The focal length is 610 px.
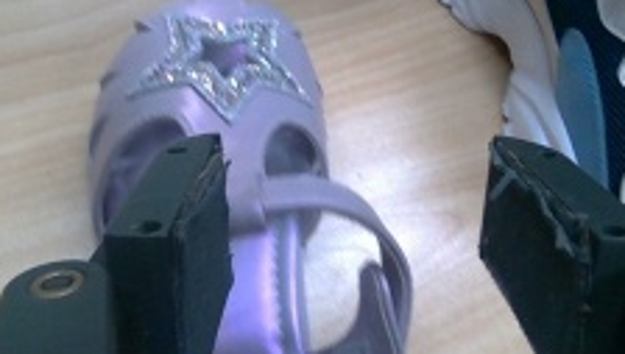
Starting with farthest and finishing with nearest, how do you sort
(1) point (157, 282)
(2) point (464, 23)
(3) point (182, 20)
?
(2) point (464, 23)
(3) point (182, 20)
(1) point (157, 282)

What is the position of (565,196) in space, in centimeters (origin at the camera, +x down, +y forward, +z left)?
(0.3, 8.7, -3.6)

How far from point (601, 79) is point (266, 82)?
0.11 meters

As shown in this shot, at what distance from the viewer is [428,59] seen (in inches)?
9.73

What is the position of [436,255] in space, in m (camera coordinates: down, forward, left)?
(0.026, 0.203, -0.042)

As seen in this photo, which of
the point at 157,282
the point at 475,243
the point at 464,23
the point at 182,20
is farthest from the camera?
the point at 464,23

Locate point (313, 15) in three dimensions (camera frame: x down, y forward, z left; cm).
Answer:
(-6.6, 24.7, -0.1)

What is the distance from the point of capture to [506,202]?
10.2 cm

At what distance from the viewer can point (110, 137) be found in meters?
0.16

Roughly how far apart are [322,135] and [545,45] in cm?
10.0

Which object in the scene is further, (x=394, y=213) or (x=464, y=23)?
(x=464, y=23)

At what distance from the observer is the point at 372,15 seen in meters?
0.25

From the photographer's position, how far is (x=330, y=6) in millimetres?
252

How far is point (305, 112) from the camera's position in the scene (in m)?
0.17

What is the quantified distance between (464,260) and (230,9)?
0.11 m

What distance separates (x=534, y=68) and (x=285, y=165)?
118 millimetres

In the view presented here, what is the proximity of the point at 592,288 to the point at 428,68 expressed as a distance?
179 mm

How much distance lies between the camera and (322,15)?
248mm

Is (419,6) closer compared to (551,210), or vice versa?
(551,210)

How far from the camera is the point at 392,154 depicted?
8.64 inches

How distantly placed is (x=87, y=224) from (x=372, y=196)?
0.09 m

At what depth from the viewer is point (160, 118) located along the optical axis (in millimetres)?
151

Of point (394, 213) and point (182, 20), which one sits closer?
point (182, 20)
